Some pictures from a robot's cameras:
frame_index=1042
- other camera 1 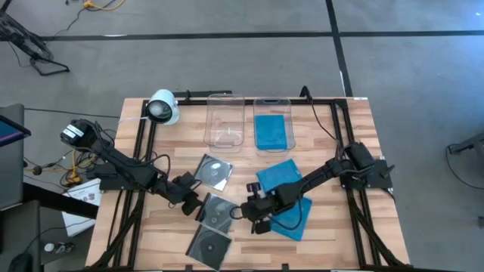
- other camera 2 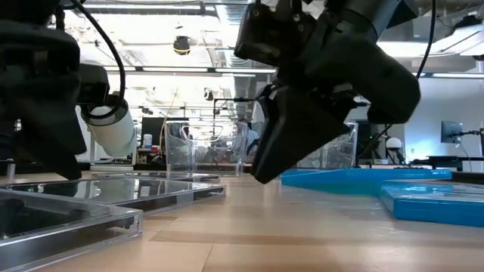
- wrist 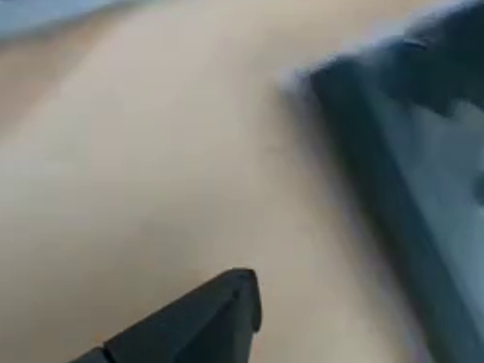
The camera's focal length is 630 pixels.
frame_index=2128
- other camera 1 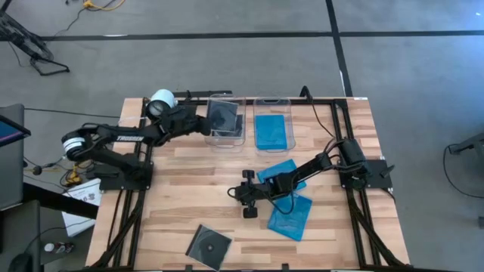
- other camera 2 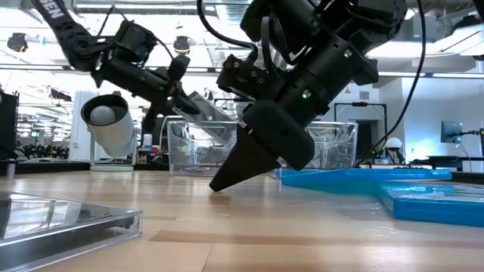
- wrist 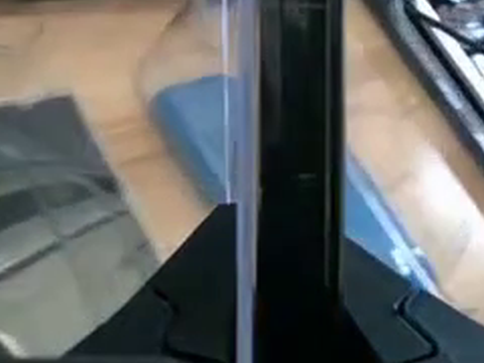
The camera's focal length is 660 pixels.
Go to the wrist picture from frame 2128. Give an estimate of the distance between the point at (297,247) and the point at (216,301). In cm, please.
1.1
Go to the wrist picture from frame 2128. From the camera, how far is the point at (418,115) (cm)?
60.8
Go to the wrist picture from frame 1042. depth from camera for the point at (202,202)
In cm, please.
12.3
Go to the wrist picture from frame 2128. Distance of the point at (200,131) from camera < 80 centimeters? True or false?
true
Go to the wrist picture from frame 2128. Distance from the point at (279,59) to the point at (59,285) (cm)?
20.9
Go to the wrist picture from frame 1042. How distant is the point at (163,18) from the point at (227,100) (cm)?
2.0
